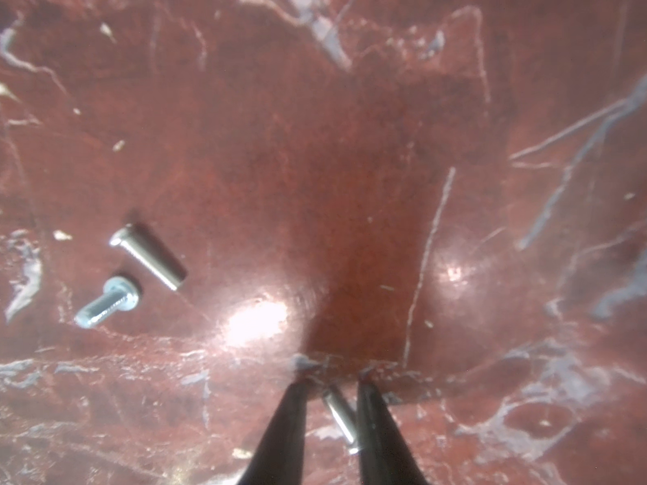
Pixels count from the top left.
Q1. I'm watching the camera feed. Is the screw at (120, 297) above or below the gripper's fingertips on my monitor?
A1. The screw at (120, 297) appears above the gripper's fingertips in the photo.

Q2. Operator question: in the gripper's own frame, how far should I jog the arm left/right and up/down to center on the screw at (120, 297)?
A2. Move the gripper 0.068 metres to the left and 0.033 metres up.

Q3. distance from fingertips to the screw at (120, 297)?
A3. 0.076 metres from the fingertips.

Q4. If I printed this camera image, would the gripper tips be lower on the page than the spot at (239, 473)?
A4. No.

